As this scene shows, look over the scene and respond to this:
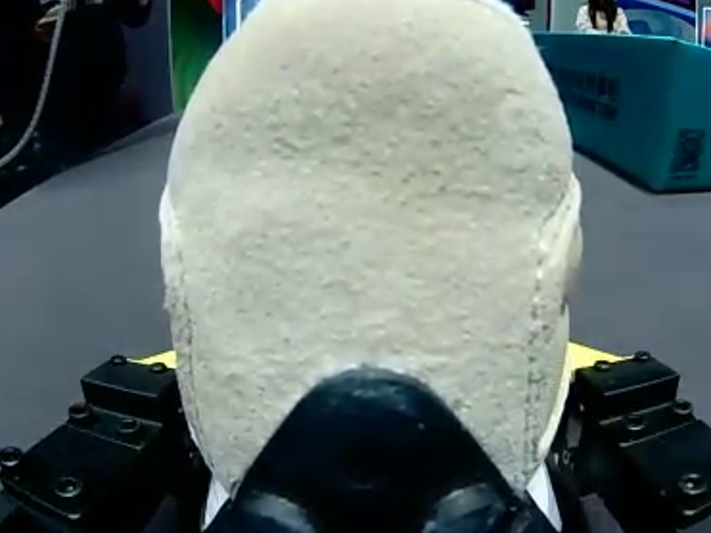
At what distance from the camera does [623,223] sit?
242 millimetres

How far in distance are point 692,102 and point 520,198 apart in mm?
349

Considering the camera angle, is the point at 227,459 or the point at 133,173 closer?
the point at 227,459

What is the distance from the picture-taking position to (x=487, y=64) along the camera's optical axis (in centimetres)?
5.1

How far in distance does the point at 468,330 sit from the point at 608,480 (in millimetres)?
46

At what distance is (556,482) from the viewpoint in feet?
0.247

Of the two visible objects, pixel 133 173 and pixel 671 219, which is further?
pixel 133 173

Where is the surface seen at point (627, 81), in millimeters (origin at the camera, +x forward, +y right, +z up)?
(296, 263, 167)

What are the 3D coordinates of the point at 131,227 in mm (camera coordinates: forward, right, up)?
(262, -162, 22)

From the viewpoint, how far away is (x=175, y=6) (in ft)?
12.400

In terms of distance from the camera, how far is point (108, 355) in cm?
15.1

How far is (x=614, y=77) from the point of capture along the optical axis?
31.8cm

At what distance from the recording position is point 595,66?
347 mm

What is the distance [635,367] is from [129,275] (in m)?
0.233

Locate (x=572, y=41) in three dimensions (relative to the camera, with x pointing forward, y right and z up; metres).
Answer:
(0.382, 0.261, 0.261)

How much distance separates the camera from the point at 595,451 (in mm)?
67

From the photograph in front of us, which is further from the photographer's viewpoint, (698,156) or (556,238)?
(698,156)

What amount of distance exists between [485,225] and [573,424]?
0.058 metres

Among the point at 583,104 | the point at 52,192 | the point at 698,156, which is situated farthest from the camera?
the point at 583,104

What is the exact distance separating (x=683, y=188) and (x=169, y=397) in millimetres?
413

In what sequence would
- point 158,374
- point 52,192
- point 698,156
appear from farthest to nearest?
point 52,192
point 698,156
point 158,374

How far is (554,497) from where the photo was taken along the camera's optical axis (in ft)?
0.231
